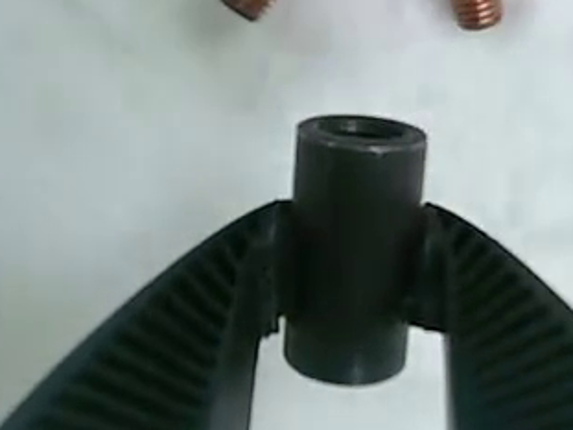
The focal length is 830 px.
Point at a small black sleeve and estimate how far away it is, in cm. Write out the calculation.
Location: (358, 154)
Edge pixels: (347, 385), (362, 117)
Apparent size = √((362 - 347)² + (385 - 117)²) = 268 px
Physical size ≈ 4.1 cm
Depth = focal length × physical size / apparent size = 830 × 4.1 / 268 = 12.7 cm
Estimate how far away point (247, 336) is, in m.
0.110
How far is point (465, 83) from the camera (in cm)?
16.6
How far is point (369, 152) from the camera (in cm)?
11.9
